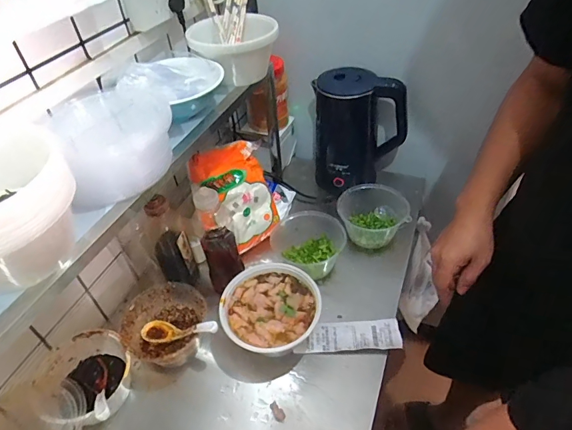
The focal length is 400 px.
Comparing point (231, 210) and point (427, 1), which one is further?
point (427, 1)

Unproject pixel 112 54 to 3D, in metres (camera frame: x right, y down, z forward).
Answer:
(-0.283, -0.261, 0.652)

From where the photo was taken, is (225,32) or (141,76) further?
(225,32)

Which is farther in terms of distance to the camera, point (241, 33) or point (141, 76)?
point (241, 33)

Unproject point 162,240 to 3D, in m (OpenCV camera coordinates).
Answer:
(-0.215, 0.045, 0.697)

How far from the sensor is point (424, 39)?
116.4 cm

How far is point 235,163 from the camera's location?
825 millimetres

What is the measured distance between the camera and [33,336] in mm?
631

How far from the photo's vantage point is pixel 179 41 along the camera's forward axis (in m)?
0.782

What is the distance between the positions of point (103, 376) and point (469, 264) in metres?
0.623

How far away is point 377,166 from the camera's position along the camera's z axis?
1.094m

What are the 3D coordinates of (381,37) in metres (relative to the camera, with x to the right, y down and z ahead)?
(0.272, -0.507, 1.147)

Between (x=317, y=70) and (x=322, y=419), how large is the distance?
106.5 centimetres

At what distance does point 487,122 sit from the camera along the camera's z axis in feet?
3.896

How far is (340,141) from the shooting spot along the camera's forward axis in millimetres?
1018

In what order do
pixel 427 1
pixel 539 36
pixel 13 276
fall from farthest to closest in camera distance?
pixel 427 1 > pixel 539 36 > pixel 13 276

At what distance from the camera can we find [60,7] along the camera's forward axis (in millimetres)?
534

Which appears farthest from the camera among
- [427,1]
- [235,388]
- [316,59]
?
[316,59]

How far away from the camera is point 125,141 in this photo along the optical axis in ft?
1.745

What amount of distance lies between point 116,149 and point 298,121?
2.255 feet

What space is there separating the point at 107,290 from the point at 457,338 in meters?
0.831

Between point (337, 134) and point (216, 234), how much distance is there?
0.456 meters

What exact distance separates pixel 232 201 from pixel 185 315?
0.235 metres
